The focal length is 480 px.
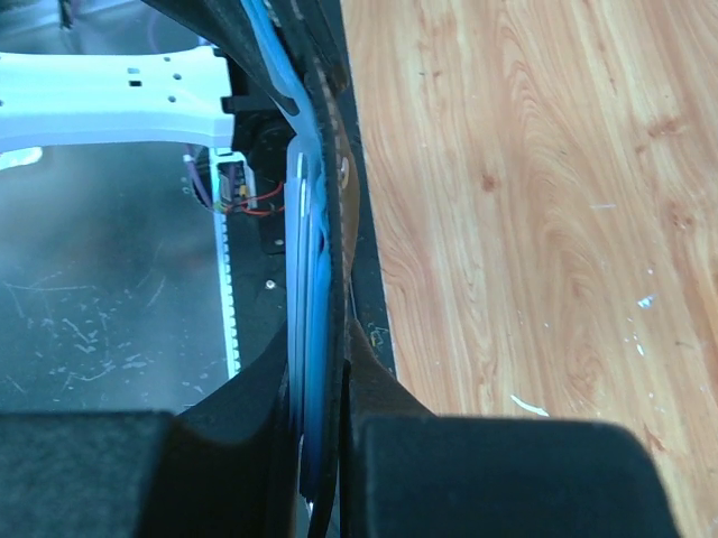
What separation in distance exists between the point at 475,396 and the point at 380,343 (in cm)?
9.6

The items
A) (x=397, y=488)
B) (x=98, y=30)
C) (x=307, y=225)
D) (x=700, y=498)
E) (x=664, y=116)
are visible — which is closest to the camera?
(x=397, y=488)

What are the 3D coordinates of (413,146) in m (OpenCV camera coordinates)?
(0.054, -0.124, 0.486)

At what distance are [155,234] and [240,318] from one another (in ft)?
0.443

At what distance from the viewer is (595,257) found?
440mm

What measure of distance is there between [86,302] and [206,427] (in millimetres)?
506

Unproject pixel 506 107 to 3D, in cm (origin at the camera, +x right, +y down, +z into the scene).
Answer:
(14.6, -16.1, 48.1)

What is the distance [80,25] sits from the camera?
575mm

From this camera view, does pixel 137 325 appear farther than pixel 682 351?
Yes

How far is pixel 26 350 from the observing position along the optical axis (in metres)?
0.497

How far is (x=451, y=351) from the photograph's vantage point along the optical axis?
0.441m

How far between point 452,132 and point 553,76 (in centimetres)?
11.4

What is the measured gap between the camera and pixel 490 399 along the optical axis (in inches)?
16.83

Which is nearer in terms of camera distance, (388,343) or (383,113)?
(388,343)

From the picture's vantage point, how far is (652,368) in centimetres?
41.5

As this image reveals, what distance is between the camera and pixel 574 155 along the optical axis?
1.515ft

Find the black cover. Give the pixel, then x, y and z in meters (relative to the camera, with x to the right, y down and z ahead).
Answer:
(331, 213), at (-0.005, -0.010, 0.084)

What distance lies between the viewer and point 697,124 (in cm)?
45.2
